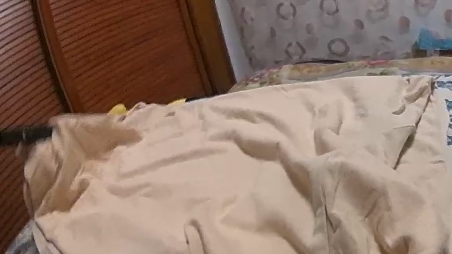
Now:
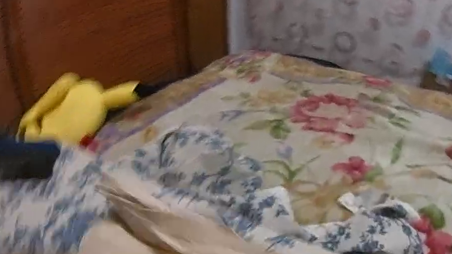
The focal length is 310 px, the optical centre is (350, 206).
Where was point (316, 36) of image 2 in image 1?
[312, 49]
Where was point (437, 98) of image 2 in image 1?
[433, 61]
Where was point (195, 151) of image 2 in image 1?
hidden
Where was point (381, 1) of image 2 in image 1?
[359, 3]
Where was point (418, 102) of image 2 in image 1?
[418, 67]
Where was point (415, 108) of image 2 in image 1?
[416, 72]
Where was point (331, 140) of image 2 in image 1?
hidden
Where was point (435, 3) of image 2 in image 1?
out of view
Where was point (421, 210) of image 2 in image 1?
hidden
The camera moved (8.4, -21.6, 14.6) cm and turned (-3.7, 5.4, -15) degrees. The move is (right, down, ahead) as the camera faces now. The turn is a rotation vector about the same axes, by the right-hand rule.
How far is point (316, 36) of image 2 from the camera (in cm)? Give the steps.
Same point in image 1: (312, 49)
Lens distortion: too large to triangulate
Depth ≈ 174.2 cm
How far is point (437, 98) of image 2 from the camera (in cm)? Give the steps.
Same point in image 1: (433, 61)
Lens distortion: too large to triangulate
Depth ≈ 109.0 cm
